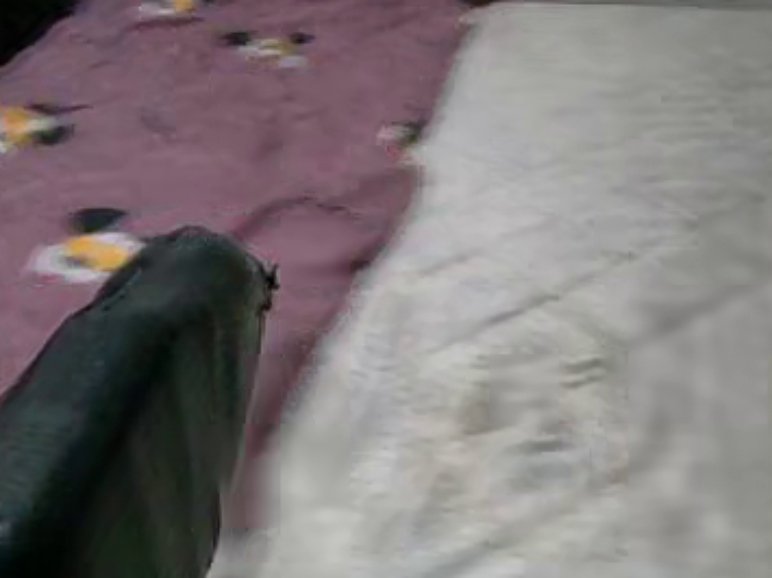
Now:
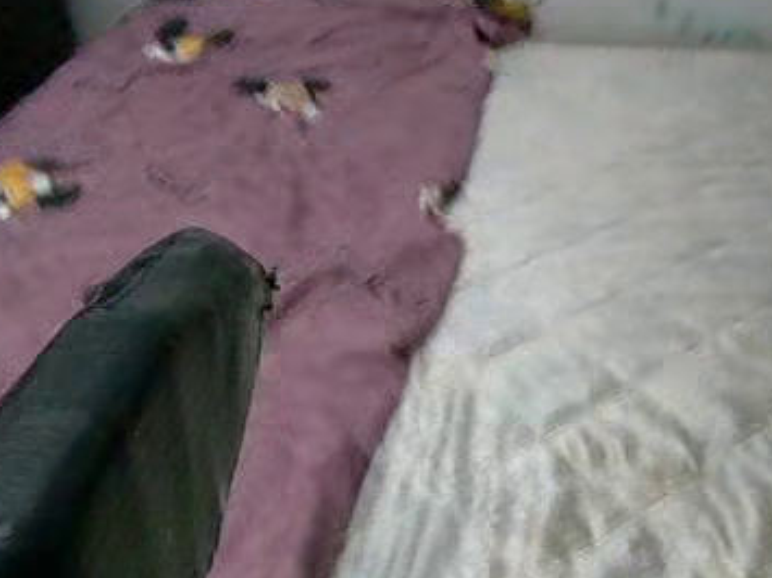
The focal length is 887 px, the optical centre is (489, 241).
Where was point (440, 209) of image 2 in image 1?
[402, 148]
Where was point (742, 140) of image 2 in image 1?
[696, 88]
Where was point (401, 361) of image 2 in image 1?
[350, 273]
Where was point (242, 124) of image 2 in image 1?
[225, 73]
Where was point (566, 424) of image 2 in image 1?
[495, 327]
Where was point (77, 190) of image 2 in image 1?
[67, 130]
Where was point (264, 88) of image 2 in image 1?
[247, 40]
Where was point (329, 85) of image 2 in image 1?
[309, 38]
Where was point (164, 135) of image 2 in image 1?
[150, 81]
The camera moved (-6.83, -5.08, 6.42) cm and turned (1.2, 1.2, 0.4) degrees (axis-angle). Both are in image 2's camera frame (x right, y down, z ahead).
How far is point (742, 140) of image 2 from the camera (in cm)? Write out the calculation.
Same point in image 1: (696, 88)
Lens distortion: small
Without the rotation = (696, 88) rotated by (-1.2, -1.2, -0.4) degrees = (675, 106)
Parallax in x = 675 - 742 = -67 px
Pixels from centre = 675 - 489 = 186 px
Depth = (focal length * move right - pixels from centre * move ahead) / parallax = (887 * (-6.83) - 186 * 6.42) / (-67) = (-6058.21 - 1194.12) / (-67) = -7252.33 / (-67) = 108.2 cm
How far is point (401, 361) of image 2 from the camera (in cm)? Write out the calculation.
Same point in image 1: (350, 273)
Lens distortion: small
Without the rotation = (350, 273) rotated by (-1.2, -1.2, -0.4) degrees = (331, 293)
Parallax in x = 331 - 401 = -70 px
Pixels from centre = 331 - 489 = -158 px
Depth = (focal length * move right - pixels from centre * move ahead) / parallax = (887 * (-6.83) - (-158) * 6.42) / (-70) = (-6058.21 - (-1014.36)) / (-70) = -5043.85 / (-70) = 72.1 cm
